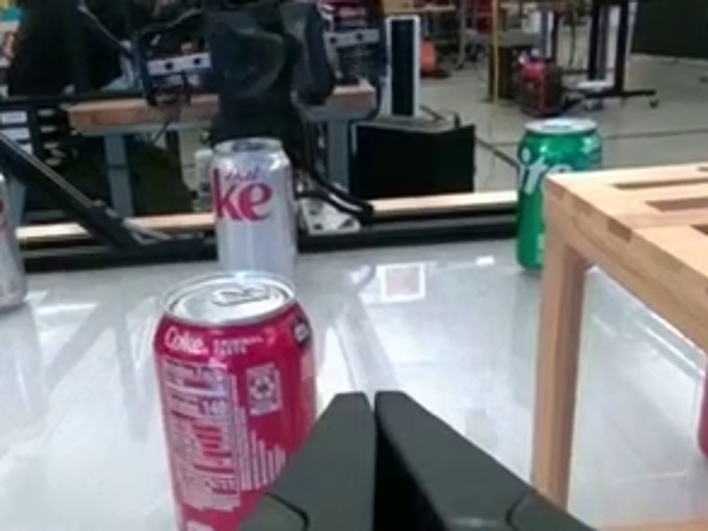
Prompt: Roughly how far is pixel <13, 191> from pixel <102, 247> in the actual scene in cm? Tell me briefly.
Response: About 9.8 cm apart.

Prompt: When you look at this photo, can you tell me which of the two, pixel <211, 433> or pixel <37, 380>, is positioned farther away from the camera that took it? Answer in a sentence.
Response: It would be pixel <37, 380>.

Prompt: By how much does the camera's distance to pixel <453, 32> exceed its distance to pixel <322, 479> in cm? Tell me briefly.
Response: 427.9 cm more distance.

Prompt: Report the point-to-point distance between pixel <37, 380> and pixel <453, 32>. Give it in cm. Tell me briefly.
Response: About 414.1 cm, straight-line.

Prompt: does pixel <102, 247> sit further than 100 cm away from the lens
Answer yes or no.
Response: no

Prompt: Which is closer to where the photo was taken from, pixel <13, 191> or pixel <165, 334>? Answer in a sentence.
Response: The nearer one is pixel <165, 334>.

Prompt: Now find how far pixel <211, 433> is from pixel <322, 479>. Give it in cm. Answer in a sentence.
Response: I get 24.3 cm.

